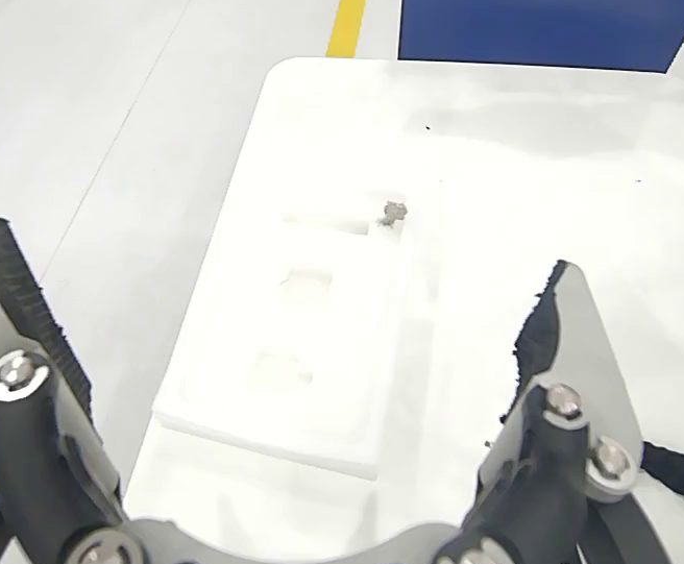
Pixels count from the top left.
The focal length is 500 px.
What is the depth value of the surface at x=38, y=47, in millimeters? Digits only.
1764

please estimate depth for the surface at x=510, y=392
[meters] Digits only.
0.481

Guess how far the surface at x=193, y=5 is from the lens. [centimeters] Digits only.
184.9

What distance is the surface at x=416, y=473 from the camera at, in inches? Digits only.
17.6

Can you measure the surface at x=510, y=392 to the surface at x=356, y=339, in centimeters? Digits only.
15.0

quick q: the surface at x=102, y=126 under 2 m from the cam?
yes

